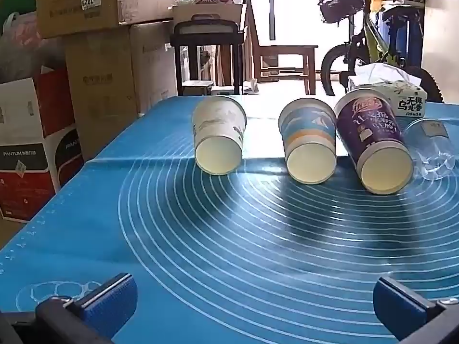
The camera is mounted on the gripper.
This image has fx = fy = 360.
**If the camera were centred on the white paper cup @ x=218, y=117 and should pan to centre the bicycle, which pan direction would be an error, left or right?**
Left

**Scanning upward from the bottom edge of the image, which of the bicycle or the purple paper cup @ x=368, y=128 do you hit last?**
The bicycle

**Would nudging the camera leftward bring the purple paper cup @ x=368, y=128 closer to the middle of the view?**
No

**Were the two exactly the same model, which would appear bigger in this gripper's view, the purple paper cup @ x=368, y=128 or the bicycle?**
The purple paper cup

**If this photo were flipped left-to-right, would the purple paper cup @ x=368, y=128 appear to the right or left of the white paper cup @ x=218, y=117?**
Left

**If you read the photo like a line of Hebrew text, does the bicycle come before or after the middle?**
Before

